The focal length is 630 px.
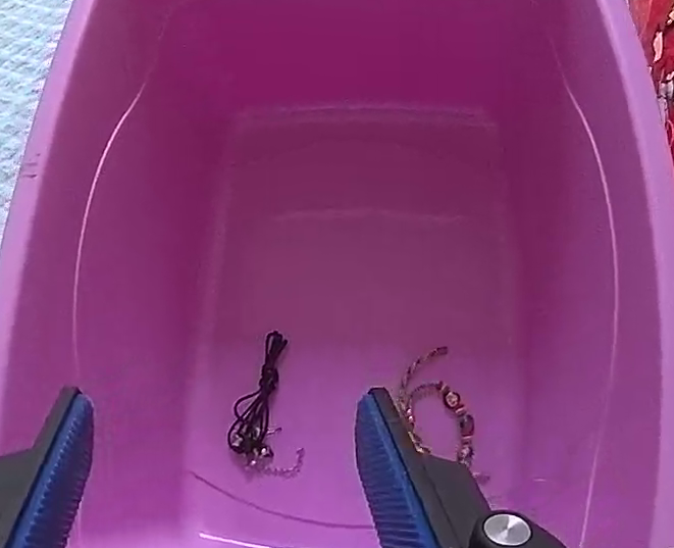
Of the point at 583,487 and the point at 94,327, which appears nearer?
the point at 583,487

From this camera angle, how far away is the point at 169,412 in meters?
0.35

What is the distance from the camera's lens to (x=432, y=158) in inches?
16.56

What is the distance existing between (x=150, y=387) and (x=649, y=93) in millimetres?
284

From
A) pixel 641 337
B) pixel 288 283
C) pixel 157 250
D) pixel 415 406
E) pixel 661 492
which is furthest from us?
pixel 288 283

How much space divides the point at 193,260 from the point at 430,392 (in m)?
0.17

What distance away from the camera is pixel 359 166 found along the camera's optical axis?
0.42 metres

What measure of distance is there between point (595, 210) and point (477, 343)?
0.14 m

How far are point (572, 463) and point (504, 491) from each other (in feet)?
0.31

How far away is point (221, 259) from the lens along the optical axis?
40.9 centimetres

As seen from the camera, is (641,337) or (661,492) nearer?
(661,492)

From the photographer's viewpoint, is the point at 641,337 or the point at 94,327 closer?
the point at 641,337

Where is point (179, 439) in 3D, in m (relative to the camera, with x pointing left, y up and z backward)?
(0.093, -0.101, -0.364)

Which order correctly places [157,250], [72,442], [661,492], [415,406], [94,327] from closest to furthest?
[72,442] < [661,492] < [94,327] < [157,250] < [415,406]

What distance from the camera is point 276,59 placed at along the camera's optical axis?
390mm

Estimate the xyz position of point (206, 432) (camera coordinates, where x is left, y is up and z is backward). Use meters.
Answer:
(0.079, -0.098, -0.374)

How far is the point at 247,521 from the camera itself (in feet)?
1.17

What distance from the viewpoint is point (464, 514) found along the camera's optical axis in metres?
0.09

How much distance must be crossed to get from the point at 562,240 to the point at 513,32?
0.13 meters

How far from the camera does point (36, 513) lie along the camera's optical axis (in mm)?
78

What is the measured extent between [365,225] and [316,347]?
8.6 cm

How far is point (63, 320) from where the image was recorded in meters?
0.25

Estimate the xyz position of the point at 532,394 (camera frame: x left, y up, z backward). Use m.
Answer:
(-0.115, -0.069, -0.347)
